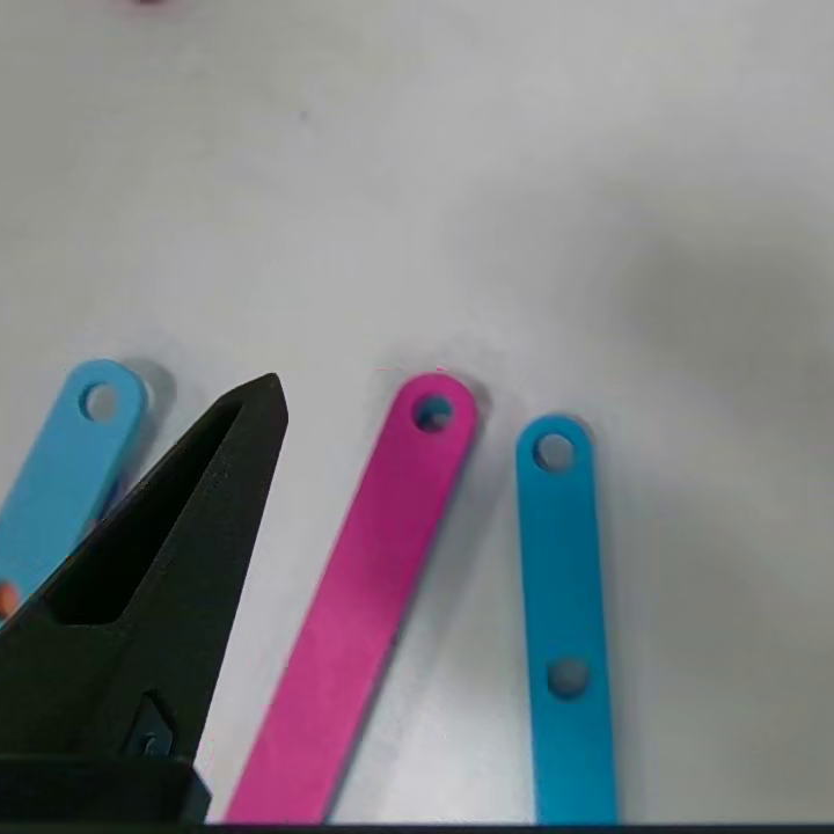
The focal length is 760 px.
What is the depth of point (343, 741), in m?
0.161
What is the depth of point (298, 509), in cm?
18.0
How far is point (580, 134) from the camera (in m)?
0.192
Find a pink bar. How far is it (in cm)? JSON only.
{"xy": [364, 592], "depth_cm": 16.5}
